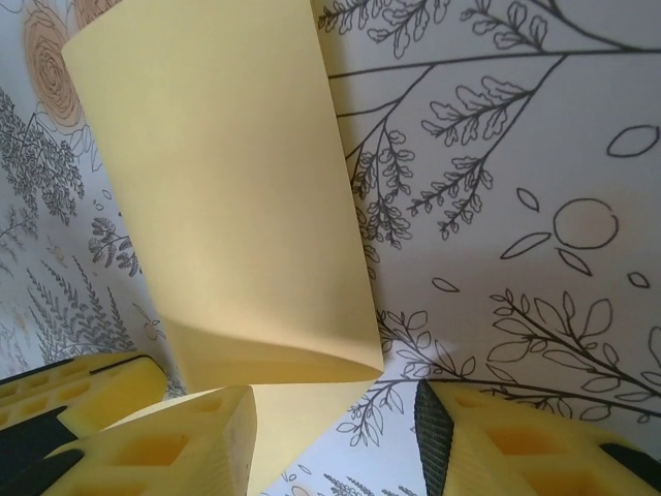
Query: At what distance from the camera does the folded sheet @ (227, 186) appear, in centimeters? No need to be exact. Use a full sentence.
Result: The estimated depth of the folded sheet @ (227, 186) from the camera is 10 centimeters.
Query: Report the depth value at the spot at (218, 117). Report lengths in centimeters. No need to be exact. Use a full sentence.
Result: The estimated depth of the spot at (218, 117) from the camera is 10 centimeters.
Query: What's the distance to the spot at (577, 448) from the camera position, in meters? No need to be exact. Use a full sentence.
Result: The spot at (577, 448) lies at roughly 0.06 meters from the camera.
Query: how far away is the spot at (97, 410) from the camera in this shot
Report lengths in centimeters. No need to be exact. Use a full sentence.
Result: The distance from the camera to the spot at (97, 410) is 13 centimeters.
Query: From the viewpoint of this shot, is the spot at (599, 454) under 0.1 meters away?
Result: Yep
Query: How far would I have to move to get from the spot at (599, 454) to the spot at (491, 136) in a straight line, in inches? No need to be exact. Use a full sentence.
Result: Measured in 3D, the distance from the spot at (599, 454) to the spot at (491, 136) is 2 inches.
